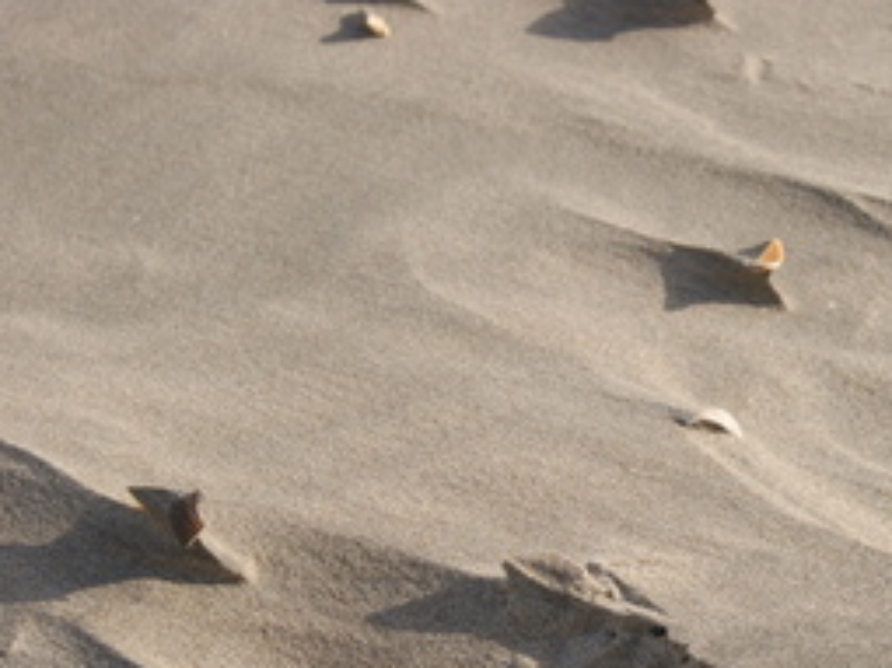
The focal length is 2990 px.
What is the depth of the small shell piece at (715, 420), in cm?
114.6
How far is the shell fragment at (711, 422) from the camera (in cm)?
114.6
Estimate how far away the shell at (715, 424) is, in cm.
114.6
